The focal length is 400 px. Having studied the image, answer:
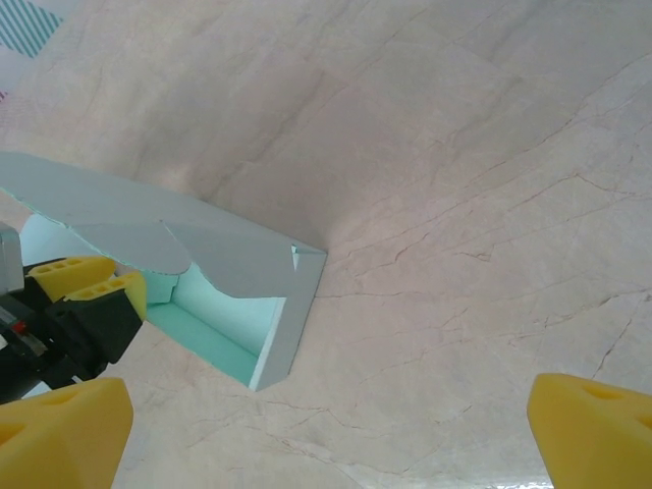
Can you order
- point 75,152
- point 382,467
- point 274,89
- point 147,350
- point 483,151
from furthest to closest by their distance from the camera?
point 75,152 → point 147,350 → point 274,89 → point 382,467 → point 483,151

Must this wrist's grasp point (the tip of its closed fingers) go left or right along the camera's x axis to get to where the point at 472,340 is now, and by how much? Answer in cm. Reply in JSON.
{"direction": "right", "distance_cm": 8.8}

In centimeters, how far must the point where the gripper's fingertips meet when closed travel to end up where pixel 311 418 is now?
22.0

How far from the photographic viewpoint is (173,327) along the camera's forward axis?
1.108 ft

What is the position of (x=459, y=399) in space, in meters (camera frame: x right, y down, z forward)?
(0.083, 0.092, 0.239)

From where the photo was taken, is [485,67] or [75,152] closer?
[485,67]

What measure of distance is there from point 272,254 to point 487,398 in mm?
154

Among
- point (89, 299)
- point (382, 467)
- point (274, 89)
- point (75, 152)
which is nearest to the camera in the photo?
point (382, 467)

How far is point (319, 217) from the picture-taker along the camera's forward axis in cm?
29.7

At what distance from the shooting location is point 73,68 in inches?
19.65

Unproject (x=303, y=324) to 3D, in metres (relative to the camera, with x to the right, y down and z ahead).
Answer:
(-0.013, 0.058, 0.296)

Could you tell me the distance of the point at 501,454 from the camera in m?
0.225

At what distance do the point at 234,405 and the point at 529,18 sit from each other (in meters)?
0.342

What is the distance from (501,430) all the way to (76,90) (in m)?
0.572

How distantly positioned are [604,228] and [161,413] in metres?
0.385

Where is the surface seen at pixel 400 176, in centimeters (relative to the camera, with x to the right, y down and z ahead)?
(5.3, -4.6, 26.6)

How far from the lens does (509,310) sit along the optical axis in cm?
22.7

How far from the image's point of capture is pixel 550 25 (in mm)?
223

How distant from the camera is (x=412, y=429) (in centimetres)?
25.3

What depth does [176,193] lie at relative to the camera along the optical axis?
13.98 inches

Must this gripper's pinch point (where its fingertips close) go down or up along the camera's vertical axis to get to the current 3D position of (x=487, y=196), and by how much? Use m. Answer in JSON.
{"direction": "up", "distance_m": 0.065}

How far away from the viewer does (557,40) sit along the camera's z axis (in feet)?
0.726

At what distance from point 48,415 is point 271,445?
268 mm

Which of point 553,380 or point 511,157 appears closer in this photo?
point 553,380

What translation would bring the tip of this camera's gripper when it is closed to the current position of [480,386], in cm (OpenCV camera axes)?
(9.2, 4.7, 14.0)

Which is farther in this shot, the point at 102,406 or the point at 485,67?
the point at 485,67

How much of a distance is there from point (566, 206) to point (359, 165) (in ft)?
0.429
